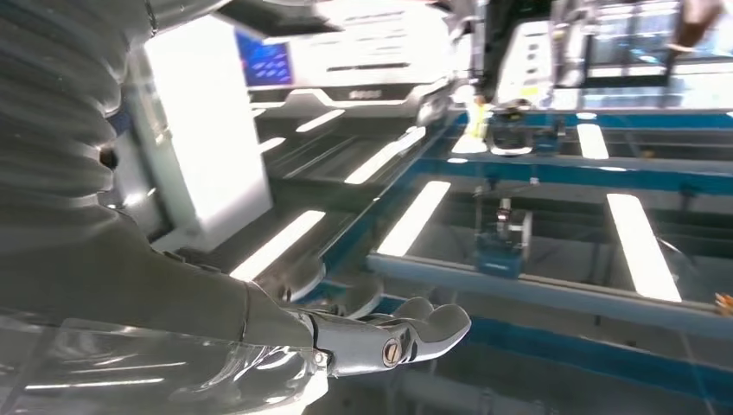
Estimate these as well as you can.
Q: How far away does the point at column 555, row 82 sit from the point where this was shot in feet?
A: 5.9 feet
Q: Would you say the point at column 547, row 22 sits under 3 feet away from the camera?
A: no
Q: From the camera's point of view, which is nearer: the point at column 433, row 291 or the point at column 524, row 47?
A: the point at column 524, row 47
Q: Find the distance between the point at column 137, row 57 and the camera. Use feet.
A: 8.5 feet
